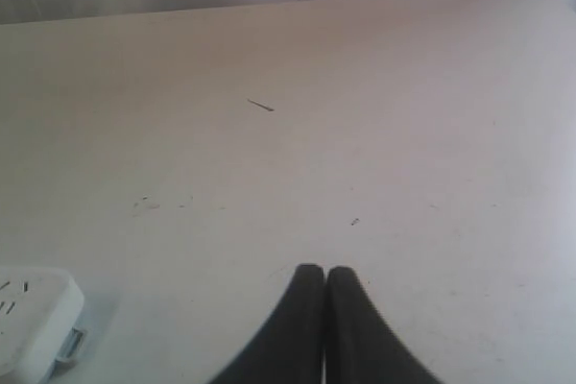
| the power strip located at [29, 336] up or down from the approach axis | Down. |
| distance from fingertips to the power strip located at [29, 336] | 194 millimetres. |
